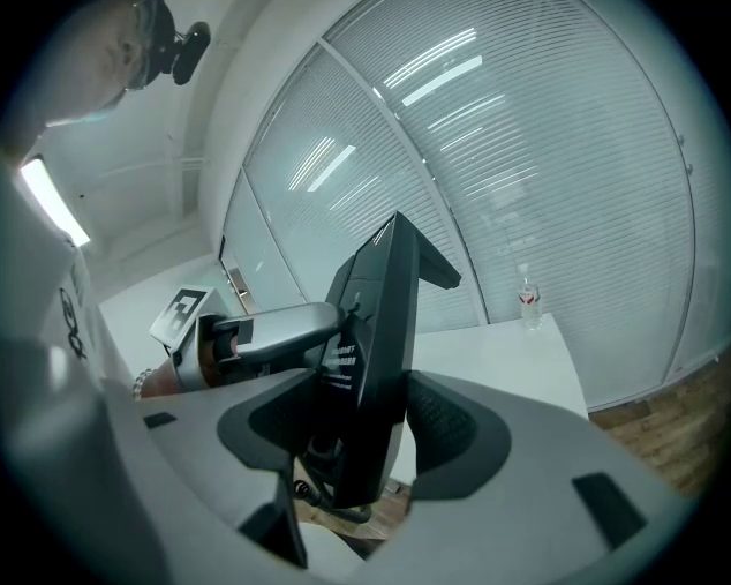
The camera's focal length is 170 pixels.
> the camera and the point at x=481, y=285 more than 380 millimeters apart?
yes
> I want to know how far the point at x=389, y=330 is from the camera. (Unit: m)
0.106 meters
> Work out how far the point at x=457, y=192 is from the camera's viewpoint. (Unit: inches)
20.4 inches
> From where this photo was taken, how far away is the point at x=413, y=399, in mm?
96 millimeters
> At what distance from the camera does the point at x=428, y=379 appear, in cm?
9.1 centimeters
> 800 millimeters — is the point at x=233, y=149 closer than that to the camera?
no
